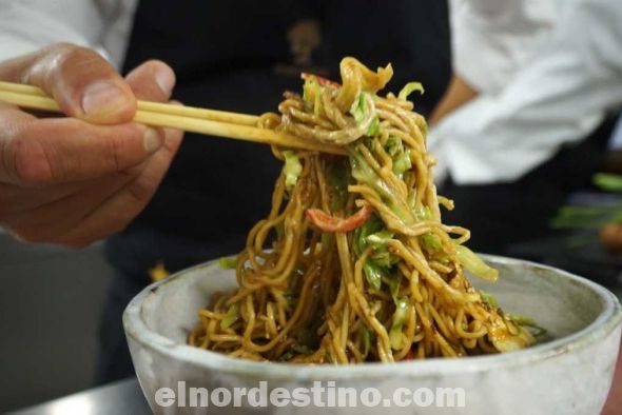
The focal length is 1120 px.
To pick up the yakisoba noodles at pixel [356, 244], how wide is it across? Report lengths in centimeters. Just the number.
12.7
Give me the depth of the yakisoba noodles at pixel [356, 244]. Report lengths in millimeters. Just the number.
466
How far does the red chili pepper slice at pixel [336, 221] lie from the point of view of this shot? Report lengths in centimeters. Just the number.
46.8
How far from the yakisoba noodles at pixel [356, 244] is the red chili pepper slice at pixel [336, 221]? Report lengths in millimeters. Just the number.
13
